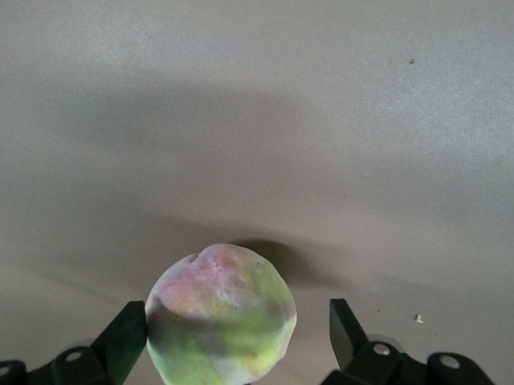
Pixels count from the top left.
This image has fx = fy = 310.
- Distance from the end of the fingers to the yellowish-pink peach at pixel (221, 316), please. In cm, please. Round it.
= 3
